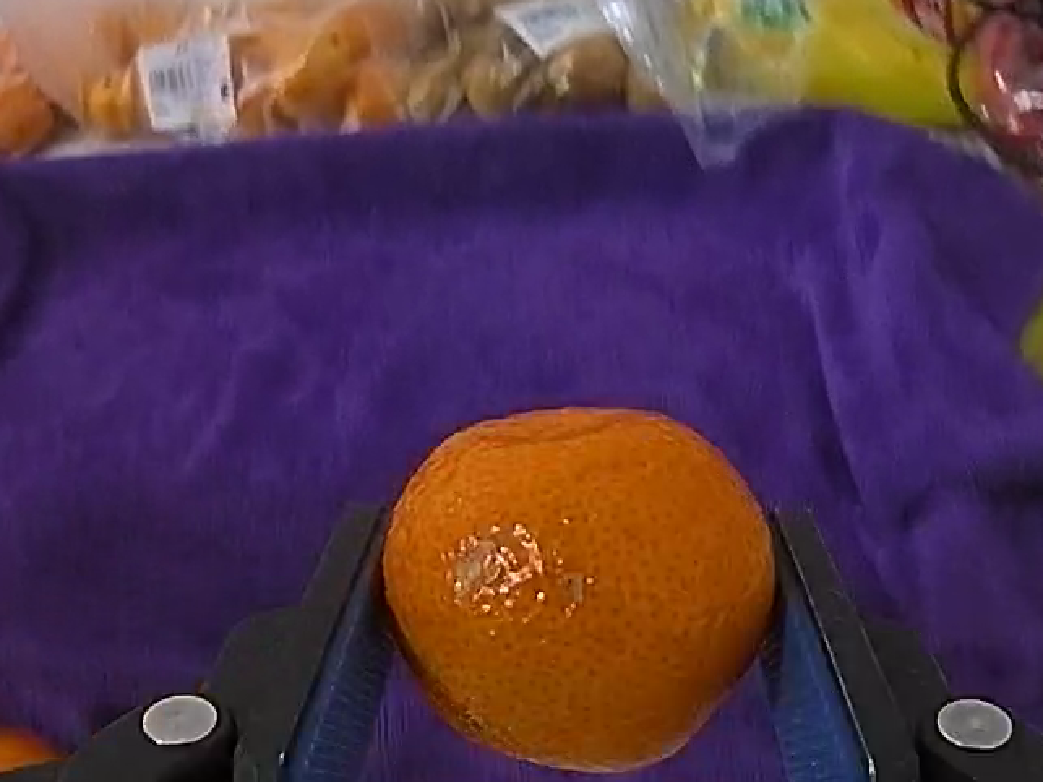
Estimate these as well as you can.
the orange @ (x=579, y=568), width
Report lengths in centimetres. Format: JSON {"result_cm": 4.1}
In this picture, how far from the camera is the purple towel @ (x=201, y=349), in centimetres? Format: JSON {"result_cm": 30.2}
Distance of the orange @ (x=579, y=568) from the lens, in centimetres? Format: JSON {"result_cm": 9.6}
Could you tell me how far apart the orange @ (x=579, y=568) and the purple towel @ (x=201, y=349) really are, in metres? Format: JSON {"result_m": 0.238}
